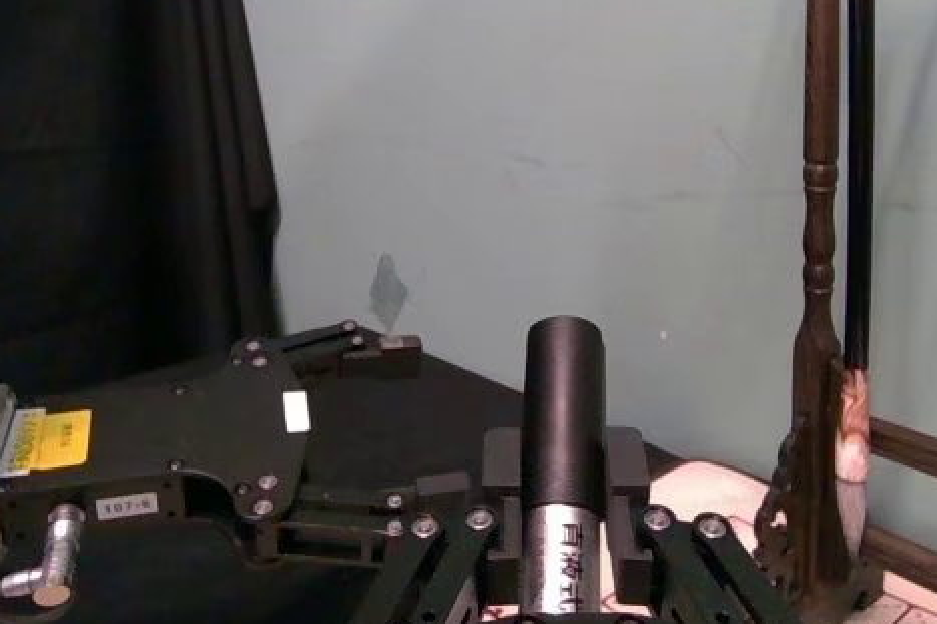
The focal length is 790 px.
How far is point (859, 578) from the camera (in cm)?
34.6
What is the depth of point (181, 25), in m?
0.83
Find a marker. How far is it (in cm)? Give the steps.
Pixel: (566, 422)
Edges: (520, 464), (604, 466)
Size in pixels = sqrt((604 - 520)^2 + (466 - 464)^2) = 84 px
Real size: about 1.6 cm
Depth = focal length * real size / size in pixels = 790 * 1.6 / 84 = 15.0 cm
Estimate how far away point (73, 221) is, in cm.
81.0
